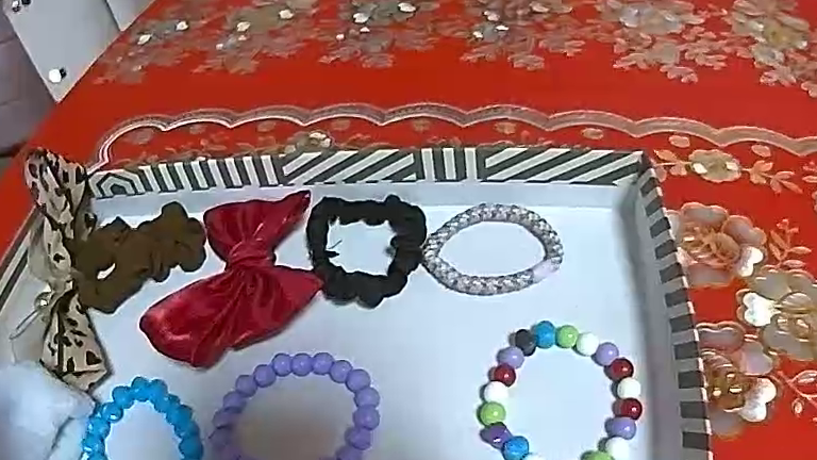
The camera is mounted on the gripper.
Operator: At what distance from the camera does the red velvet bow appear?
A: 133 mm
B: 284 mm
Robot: B
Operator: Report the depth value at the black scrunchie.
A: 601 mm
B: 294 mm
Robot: B
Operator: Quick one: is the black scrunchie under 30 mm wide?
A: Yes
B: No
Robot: B
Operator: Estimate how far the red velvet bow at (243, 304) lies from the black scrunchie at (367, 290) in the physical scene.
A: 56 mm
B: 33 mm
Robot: A
